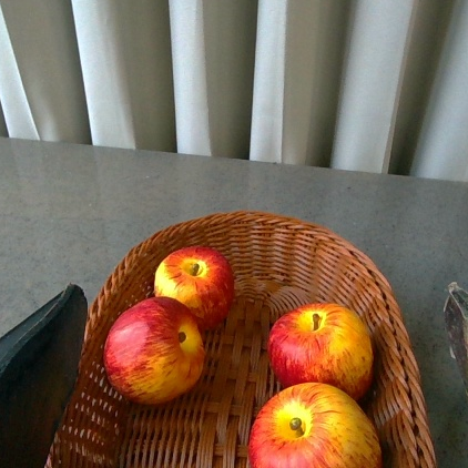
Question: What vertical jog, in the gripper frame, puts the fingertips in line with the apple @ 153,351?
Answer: Down 15.8 cm

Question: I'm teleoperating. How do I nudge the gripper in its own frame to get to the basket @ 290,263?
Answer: Right 6.1 cm, down 20.2 cm and forward 27.8 cm

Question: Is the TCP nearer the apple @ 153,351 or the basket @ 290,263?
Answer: The apple

